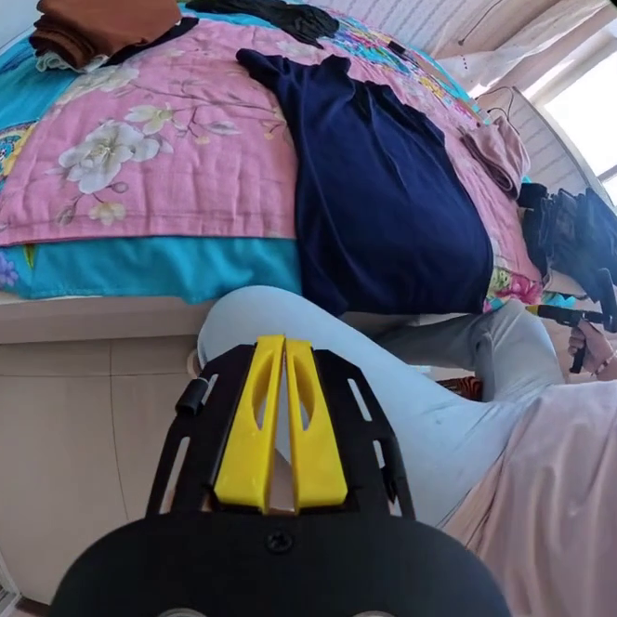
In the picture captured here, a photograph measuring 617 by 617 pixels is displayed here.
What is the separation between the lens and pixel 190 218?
321 mm

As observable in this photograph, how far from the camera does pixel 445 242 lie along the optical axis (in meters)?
0.51

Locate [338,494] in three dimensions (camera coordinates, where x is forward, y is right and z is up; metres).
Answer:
(0.056, 0.009, -0.047)

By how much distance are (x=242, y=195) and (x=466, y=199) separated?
1.933 ft

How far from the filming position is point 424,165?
0.57 m

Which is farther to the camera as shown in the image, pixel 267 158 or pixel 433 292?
pixel 433 292

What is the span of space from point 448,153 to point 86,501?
5.360 feet

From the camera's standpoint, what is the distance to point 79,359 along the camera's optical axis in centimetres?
68.6

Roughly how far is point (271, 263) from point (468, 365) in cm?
67.7

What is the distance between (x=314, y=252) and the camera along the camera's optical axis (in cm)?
40.0

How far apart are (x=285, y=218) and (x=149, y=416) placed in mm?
794

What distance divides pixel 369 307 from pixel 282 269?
7.27 inches

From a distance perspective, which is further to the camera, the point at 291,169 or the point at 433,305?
the point at 433,305

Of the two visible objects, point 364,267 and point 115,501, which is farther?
point 115,501

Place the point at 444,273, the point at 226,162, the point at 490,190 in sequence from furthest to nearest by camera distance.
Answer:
the point at 490,190
the point at 444,273
the point at 226,162

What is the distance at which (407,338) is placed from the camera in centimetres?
80.9

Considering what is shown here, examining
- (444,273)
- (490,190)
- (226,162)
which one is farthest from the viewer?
(490,190)

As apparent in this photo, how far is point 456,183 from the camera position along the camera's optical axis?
612 mm

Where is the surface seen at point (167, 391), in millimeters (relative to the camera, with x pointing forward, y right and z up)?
(791, -489, -281)

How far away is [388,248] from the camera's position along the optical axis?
1.475 feet

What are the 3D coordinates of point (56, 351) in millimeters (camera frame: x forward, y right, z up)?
(651, -903, -129)

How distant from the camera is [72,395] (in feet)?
2.08

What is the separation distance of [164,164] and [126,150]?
0.07m
